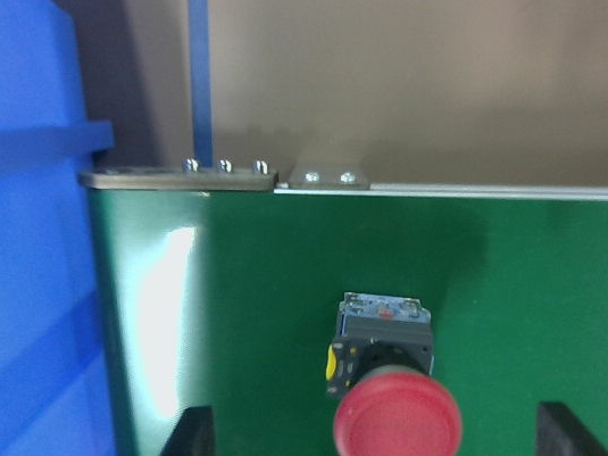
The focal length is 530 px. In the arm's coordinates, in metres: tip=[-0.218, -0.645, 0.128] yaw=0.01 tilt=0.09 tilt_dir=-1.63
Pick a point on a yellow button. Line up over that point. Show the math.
Yellow button: pixel (332, 356)
Spot straight below the gripper: (368, 402)
Gap right in the picture ≈ -0.012 m
Gap up in the picture ≈ -0.001 m
Picture right, in the arm's axes = (cos(yaw), sin(yaw)) = (cos(0.01), sin(0.01)) = (1.000, 0.010)
Picture up, in the arm's axes = (-sin(yaw), cos(yaw)) = (-0.010, 1.000)
Move = gap right * picture right + gap up * picture up = -0.012 * (1.000, 0.010) + (-0.001) * (-0.010, 1.000) = (-0.012, -0.001) m
Goal = tip + move = (-0.218, -0.645) + (-0.012, -0.001) = (-0.230, -0.646) m
Distance to move = sqrt((-0.012)^2 + (-0.001)^2) = 0.012 m
Lined up before moving (within 0.02 m)? 0.012 < 0.02, so yes
